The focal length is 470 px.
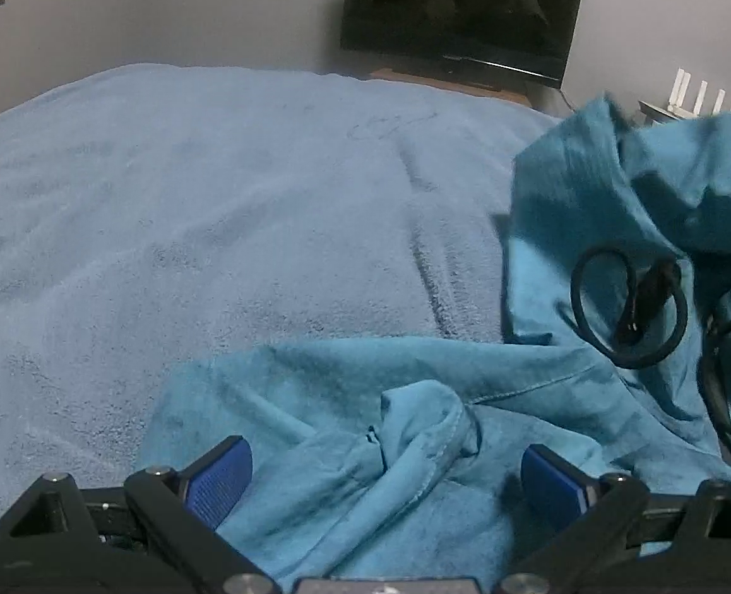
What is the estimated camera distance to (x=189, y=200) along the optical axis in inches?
14.11

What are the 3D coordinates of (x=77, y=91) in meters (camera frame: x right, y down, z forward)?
(-0.536, -0.395, 0.698)

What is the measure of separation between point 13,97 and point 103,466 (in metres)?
1.999

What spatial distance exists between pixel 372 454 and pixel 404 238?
20.3cm

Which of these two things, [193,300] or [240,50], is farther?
[240,50]

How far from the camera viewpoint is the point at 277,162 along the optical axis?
44.0cm

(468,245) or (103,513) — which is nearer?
(103,513)

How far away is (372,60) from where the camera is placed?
169.8cm

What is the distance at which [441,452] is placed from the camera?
154mm

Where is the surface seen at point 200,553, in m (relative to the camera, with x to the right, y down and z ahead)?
(-0.028, 0.042, 0.067)

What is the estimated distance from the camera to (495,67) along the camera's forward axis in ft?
4.849

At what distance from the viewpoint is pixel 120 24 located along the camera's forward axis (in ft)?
5.720

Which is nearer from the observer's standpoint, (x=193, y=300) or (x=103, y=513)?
(x=103, y=513)

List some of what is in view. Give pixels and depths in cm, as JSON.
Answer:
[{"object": "bed", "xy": [153, 218], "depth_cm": 32.7}, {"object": "teal shirt", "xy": [500, 370], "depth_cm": 18.5}]

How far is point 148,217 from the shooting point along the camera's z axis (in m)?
0.327

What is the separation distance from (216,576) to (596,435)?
16.8 centimetres

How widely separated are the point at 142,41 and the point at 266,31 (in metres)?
0.658

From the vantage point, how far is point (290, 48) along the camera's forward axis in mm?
1741
